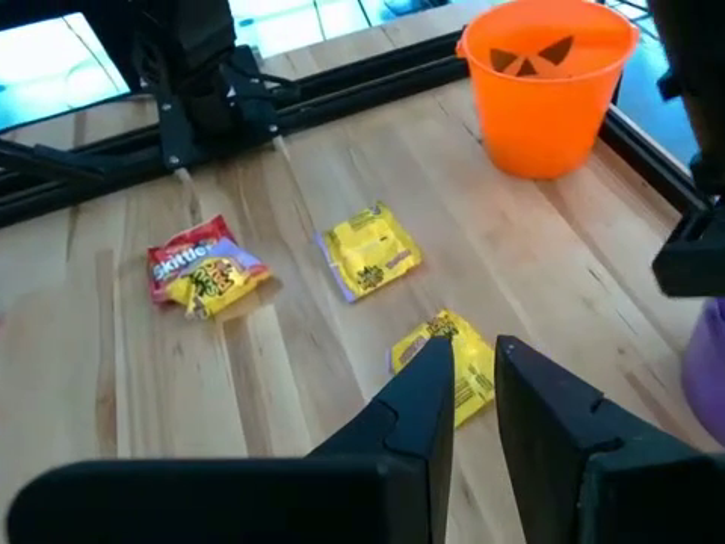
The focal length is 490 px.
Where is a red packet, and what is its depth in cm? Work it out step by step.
Position in the image: (191, 244)
Edges: (150, 283), (220, 216)
Size in the image = √((220 - 150)² + (283 - 216)²) = 97 px
Actual size ≈ 8.8 cm
Distance = focal length · actual size / size in the image = 490 · 8.8 / 97 = 44.5 cm
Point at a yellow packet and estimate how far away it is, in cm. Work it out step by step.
Position in the image: (372, 254)
Edges: (332, 270), (403, 231)
Size in the image = √((403 - 332)² + (270 - 231)²) = 81 px
Actual size ≈ 7.2 cm
Distance = focal length · actual size / size in the image = 490 · 7.2 / 81 = 43.6 cm
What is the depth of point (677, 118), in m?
0.523
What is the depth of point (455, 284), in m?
0.412
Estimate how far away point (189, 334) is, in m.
0.403
